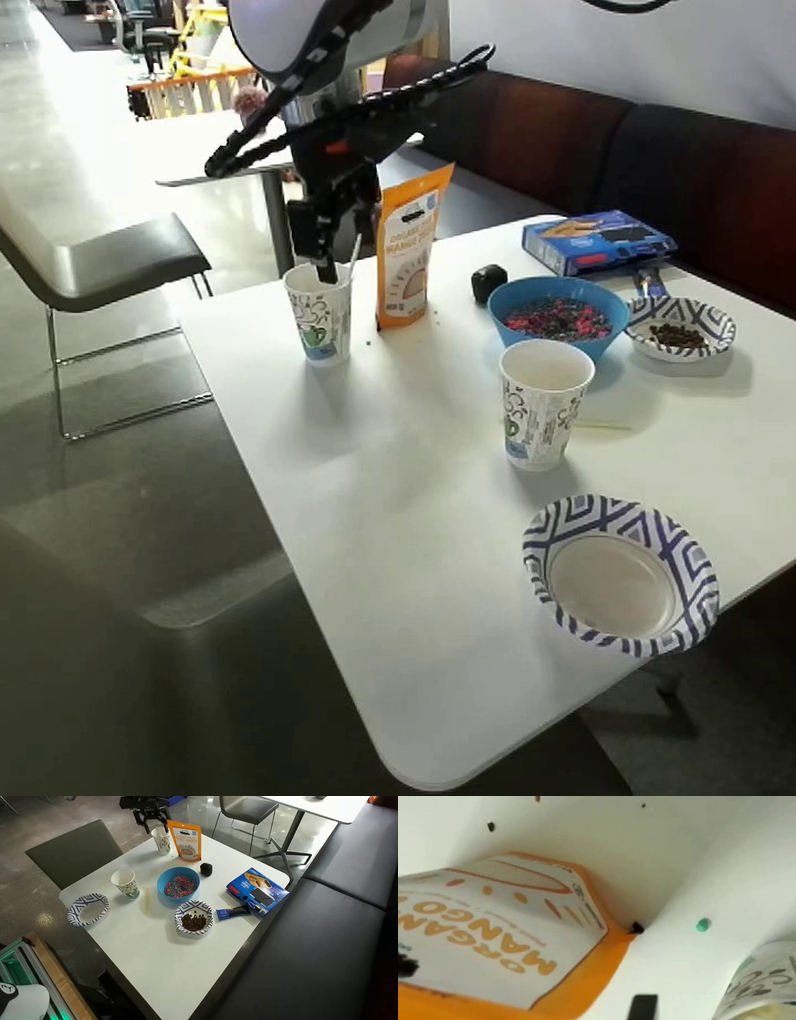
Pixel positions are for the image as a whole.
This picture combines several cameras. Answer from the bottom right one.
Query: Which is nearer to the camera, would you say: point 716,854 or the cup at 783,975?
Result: The cup at 783,975
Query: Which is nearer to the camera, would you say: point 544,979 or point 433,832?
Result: Point 544,979
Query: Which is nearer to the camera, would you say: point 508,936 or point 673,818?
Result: Point 508,936
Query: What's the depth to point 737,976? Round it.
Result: About 25 cm
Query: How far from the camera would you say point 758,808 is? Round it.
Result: About 27 cm
